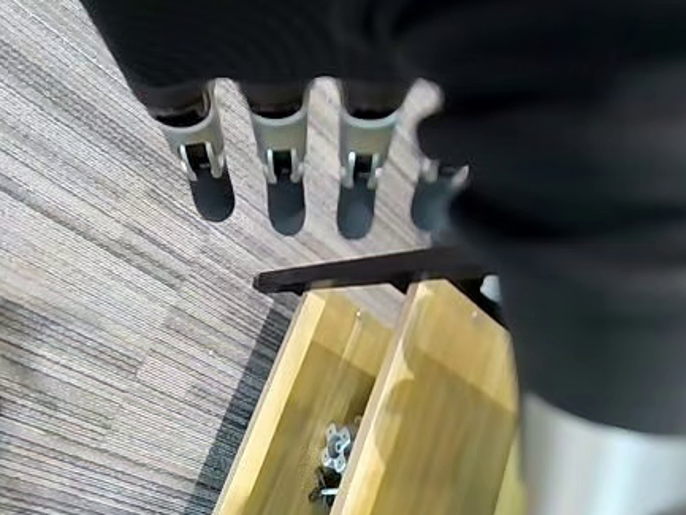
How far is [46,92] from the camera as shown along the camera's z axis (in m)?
0.556

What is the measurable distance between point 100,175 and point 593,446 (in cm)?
60.6

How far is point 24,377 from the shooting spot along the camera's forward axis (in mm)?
511

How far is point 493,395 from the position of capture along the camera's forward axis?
0.515m

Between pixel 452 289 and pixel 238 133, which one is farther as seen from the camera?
pixel 238 133

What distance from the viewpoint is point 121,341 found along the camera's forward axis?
22.31 inches

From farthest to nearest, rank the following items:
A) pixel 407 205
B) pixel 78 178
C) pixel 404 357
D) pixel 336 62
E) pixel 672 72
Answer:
pixel 407 205, pixel 78 178, pixel 404 357, pixel 336 62, pixel 672 72

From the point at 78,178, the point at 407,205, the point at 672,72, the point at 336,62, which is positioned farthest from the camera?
the point at 407,205

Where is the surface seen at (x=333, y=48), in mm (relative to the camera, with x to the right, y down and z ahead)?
(-1, -28, 70)

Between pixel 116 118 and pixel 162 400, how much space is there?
1.084 feet

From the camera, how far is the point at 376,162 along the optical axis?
152 millimetres

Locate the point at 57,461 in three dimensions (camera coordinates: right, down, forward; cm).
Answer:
(-30.0, 21.6, 51.9)

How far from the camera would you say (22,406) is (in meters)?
0.507

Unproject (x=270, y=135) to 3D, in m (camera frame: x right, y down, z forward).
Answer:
(-0.021, -0.035, 0.149)

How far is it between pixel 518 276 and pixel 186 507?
2.123ft

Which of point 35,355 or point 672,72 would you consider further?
point 35,355

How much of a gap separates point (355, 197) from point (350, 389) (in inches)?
19.14

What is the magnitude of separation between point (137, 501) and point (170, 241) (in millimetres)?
304

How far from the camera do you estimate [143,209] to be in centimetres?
59.6

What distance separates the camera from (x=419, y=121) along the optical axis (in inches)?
2.70

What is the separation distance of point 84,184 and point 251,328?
0.255 m

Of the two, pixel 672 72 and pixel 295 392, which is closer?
pixel 672 72

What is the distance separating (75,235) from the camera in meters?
0.553
